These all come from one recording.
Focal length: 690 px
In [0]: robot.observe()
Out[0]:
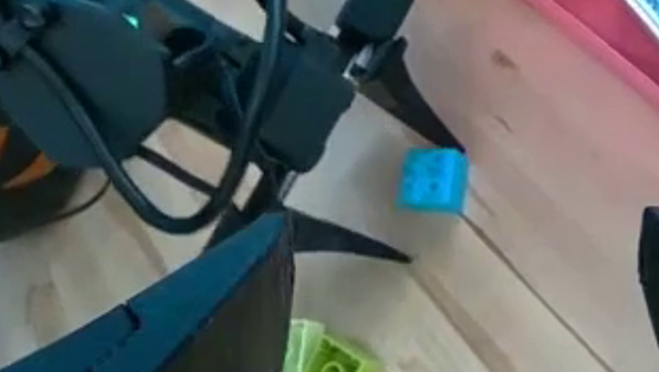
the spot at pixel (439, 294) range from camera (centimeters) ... 38.3
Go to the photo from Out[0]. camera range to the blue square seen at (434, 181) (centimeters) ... 38.2
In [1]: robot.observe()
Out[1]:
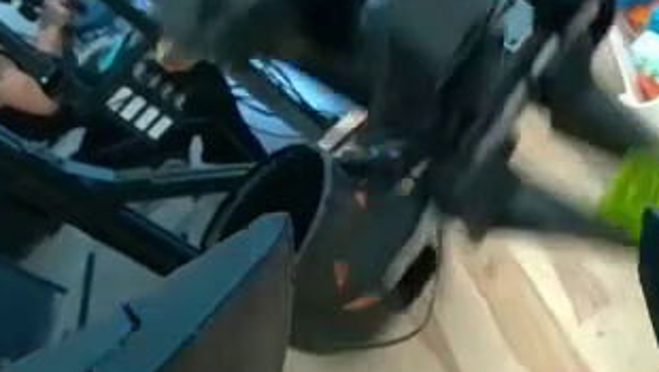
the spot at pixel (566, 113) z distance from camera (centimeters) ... 31.0
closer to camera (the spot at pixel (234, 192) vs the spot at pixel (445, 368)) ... spot at pixel (445, 368)
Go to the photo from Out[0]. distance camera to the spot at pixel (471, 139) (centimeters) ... 40.2
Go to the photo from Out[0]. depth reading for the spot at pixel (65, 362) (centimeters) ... 6.8
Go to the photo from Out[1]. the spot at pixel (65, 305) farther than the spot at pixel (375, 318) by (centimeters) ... 302.9
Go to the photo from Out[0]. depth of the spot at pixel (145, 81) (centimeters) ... 27.0
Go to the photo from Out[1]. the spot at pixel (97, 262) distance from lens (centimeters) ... 366.2
